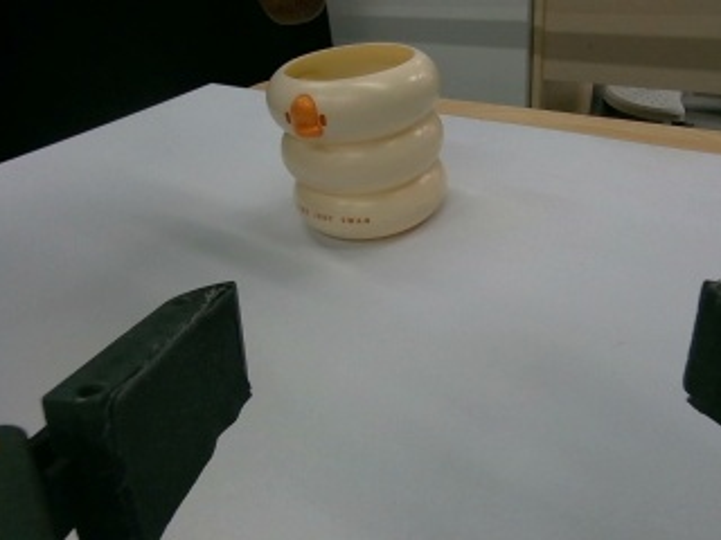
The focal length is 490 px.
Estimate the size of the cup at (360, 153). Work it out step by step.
Real span ~ 12.7 cm
Endpoints: (347, 45), (371, 237)
Apparent span = sqrt((371 - 347)**2 + (237 - 45)**2) = 193 px
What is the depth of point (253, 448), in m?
0.20
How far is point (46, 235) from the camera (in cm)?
35.9
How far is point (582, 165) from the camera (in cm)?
36.6
